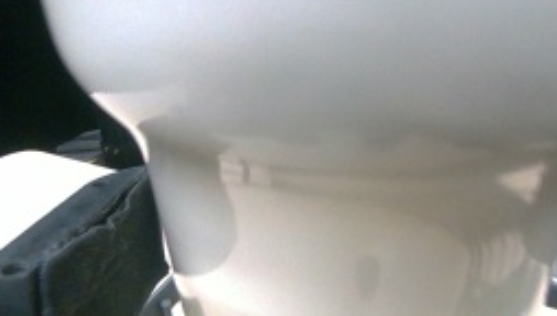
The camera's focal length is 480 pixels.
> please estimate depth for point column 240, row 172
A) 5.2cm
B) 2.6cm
A
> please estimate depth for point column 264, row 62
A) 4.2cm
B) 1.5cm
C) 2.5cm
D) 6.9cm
A
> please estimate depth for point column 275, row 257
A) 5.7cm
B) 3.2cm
A
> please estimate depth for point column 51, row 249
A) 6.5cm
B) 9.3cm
A
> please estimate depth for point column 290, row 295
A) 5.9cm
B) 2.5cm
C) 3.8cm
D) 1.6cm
A
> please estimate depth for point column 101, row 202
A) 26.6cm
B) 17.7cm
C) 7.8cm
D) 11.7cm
C
